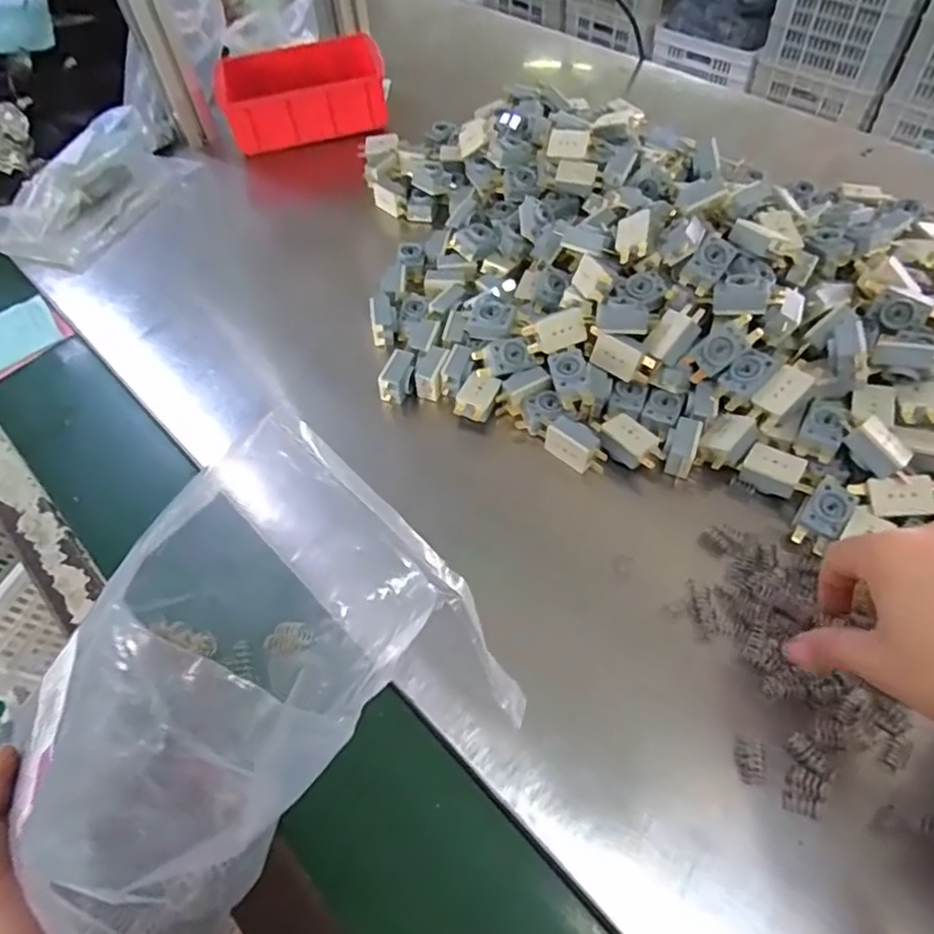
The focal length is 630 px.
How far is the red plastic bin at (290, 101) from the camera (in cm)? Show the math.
Edge pixels: (217, 104), (385, 72)
Actual size ≈ 21.5 cm
Size in the image = √((385 - 217)² + (104 - 72)²) = 171 px
Distance = focal length × actual size / size in the image = 630 × 21.5 / 171 = 79.2 cm
